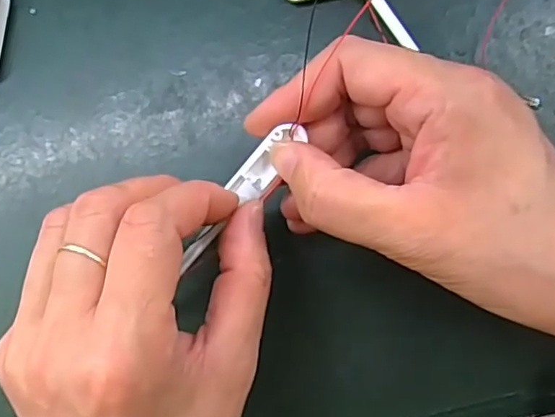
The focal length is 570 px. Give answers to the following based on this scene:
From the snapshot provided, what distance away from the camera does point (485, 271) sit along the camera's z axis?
0.17 metres

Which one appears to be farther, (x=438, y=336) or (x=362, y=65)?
(x=438, y=336)

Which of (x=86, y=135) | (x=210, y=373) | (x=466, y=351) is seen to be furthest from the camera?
(x=86, y=135)

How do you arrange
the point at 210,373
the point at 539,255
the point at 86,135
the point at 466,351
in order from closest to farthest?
the point at 539,255 → the point at 210,373 → the point at 466,351 → the point at 86,135

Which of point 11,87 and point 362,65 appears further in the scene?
point 11,87

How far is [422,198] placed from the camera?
17.9 centimetres

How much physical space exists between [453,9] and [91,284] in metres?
0.19

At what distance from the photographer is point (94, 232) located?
177 mm

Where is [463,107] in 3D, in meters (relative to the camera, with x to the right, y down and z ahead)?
(0.057, -0.031, 0.174)

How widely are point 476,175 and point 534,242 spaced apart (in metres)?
0.03

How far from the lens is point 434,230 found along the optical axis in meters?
0.18

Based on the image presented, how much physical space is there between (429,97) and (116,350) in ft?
0.39

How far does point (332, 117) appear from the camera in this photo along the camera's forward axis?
21.0cm

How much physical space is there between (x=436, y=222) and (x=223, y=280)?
76 millimetres

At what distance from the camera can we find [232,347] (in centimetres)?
19.5

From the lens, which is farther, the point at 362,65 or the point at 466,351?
the point at 466,351

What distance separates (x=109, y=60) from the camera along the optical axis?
0.27m

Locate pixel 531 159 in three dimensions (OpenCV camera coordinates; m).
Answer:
(0.077, -0.015, 0.173)

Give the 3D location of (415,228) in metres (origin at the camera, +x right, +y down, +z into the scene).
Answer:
(0.043, 0.006, 0.177)

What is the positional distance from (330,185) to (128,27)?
14.7 cm

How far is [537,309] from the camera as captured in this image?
17.6 centimetres

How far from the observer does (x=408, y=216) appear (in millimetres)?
178

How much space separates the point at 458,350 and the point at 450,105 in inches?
4.63
